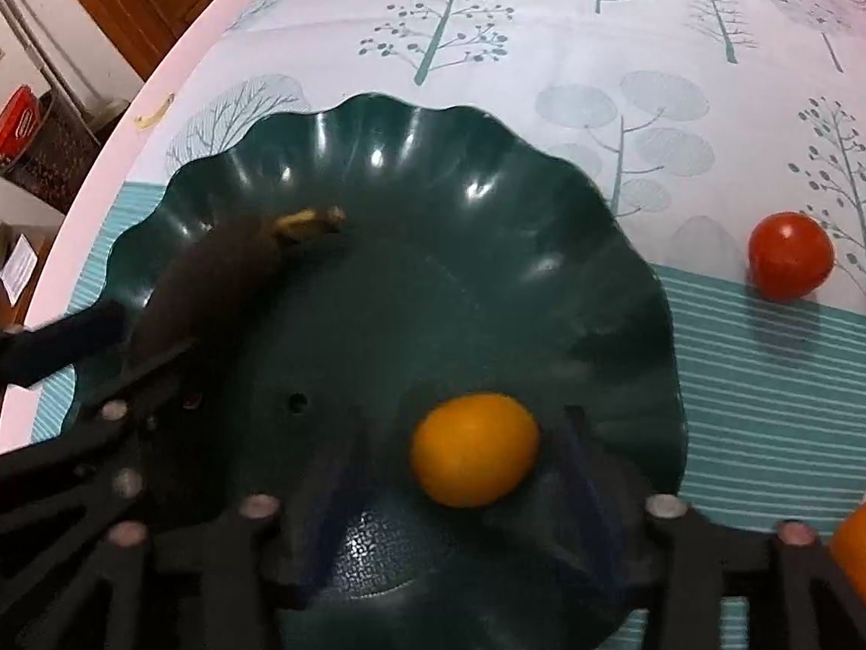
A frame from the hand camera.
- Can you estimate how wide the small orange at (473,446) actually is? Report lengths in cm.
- 3.6 cm or so.
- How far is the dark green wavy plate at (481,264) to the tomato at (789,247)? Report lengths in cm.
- Around 11.0 cm, point to point.
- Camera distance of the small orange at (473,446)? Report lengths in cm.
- I'd estimate 11.6 cm.
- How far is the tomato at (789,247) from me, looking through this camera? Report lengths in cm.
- I'd say 12.9 cm.
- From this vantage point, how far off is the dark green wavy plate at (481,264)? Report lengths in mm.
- Somewhere near 161 mm.
